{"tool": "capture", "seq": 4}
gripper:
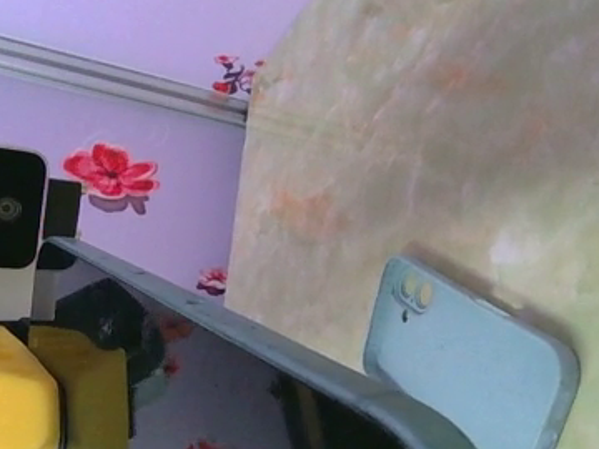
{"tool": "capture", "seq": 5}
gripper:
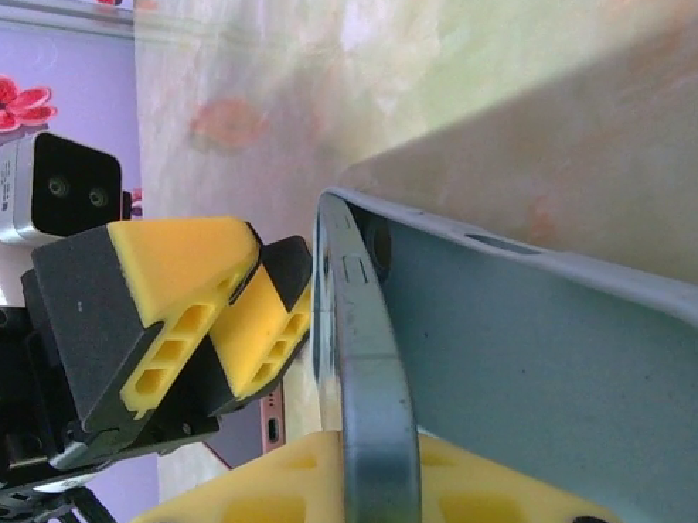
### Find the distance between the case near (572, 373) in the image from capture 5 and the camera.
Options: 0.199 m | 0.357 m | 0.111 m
0.111 m

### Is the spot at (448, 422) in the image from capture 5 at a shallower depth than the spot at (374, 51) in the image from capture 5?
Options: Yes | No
Yes

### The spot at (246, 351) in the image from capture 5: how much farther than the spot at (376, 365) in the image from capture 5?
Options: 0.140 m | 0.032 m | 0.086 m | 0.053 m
0.140 m

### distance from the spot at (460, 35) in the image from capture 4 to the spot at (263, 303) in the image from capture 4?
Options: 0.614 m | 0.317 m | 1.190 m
0.317 m

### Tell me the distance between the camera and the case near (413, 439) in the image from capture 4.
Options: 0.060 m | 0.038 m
0.060 m

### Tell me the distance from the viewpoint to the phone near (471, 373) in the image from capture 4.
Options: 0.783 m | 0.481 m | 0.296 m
0.296 m

